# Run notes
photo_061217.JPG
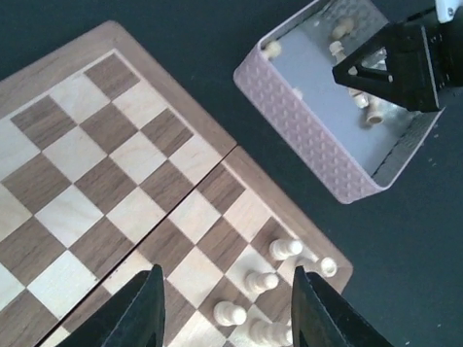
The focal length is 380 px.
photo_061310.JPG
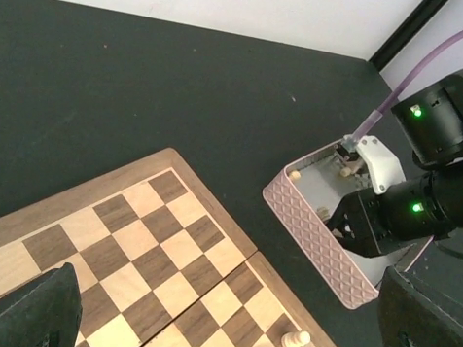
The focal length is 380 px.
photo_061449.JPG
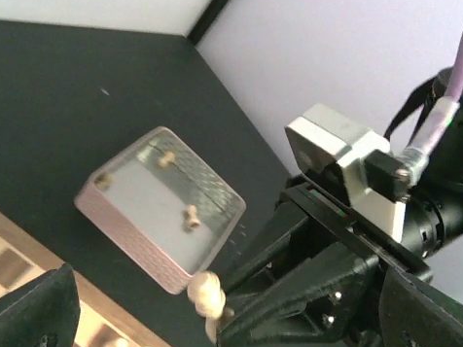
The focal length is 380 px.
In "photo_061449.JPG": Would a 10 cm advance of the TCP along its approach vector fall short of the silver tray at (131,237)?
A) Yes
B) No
A
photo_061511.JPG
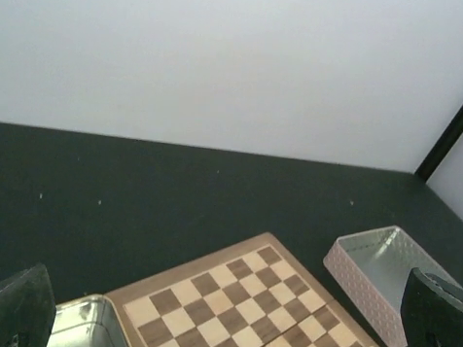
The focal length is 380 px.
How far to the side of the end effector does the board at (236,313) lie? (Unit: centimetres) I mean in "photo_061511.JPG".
Right 0.7 cm
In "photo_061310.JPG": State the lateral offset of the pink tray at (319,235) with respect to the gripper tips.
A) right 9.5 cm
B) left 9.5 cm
A
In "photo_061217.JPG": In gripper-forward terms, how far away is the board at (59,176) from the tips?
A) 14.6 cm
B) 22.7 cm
A
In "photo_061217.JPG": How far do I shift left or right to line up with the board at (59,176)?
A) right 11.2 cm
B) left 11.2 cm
B
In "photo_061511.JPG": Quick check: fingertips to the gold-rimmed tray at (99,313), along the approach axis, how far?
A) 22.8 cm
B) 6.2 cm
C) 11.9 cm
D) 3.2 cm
A
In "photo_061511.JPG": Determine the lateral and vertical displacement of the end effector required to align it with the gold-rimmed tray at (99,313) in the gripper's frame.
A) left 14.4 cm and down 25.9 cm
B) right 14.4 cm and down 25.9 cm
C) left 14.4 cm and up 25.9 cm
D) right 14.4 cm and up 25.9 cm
A
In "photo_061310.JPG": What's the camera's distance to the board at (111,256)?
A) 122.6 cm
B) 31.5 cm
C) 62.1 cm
B
